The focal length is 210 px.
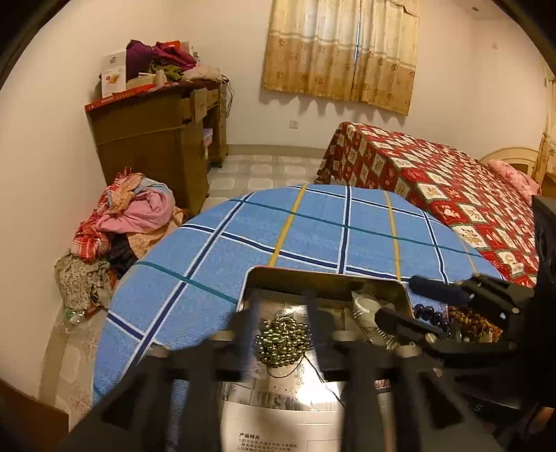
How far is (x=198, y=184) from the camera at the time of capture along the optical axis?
1182 millimetres

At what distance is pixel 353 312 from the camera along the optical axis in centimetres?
18.2

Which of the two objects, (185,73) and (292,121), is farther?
(292,121)

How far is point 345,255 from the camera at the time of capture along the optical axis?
258 millimetres

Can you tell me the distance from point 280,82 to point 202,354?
205.7 cm

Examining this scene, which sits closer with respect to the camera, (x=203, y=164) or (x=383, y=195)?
(x=383, y=195)

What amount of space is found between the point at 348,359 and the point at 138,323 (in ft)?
0.61

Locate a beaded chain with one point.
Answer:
(281, 342)

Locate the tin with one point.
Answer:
(323, 278)

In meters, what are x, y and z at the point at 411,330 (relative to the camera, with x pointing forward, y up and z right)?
(0.110, -0.058, 0.085)

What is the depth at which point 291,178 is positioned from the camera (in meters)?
1.73

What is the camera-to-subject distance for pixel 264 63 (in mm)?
1431

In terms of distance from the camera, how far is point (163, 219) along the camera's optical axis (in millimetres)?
889

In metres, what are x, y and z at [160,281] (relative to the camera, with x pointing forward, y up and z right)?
(0.199, -0.045, -0.127)

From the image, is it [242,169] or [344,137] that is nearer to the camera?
[344,137]

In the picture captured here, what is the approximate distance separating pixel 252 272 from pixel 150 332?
11.4 centimetres

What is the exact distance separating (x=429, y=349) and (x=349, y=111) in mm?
2236

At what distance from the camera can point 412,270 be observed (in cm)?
24.3

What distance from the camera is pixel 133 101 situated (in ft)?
2.19
